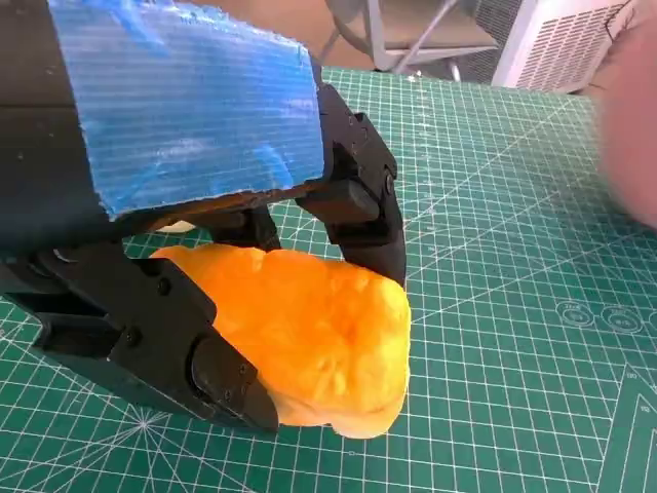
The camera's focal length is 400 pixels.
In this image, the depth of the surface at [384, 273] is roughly 13.0 centimetres.
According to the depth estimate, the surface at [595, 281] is 24.0 centimetres from the camera.
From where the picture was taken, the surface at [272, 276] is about 12.4 centimetres away.
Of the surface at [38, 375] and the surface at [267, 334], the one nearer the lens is the surface at [267, 334].
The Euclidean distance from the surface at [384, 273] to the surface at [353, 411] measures 4.3 centimetres.
